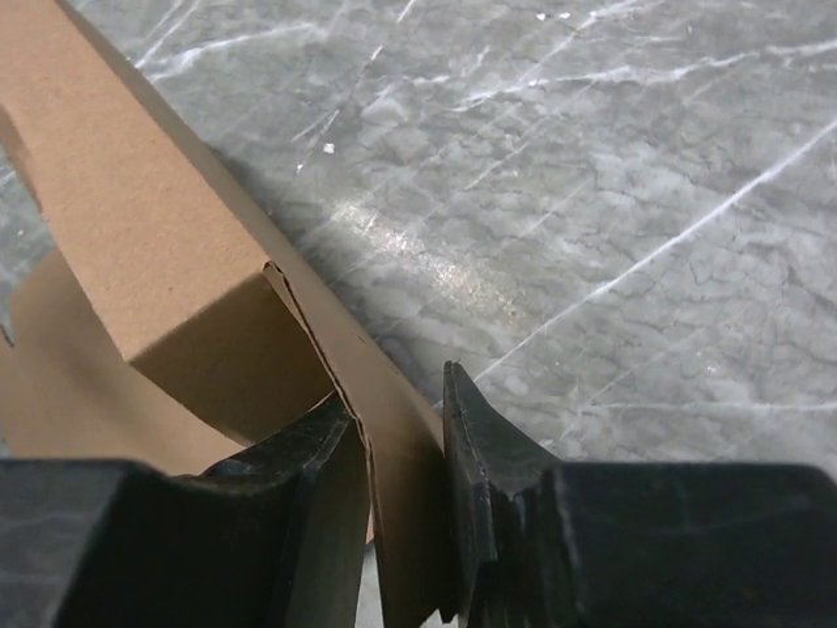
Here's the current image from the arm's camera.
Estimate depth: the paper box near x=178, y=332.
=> 10.3 cm
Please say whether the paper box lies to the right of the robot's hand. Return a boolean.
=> False
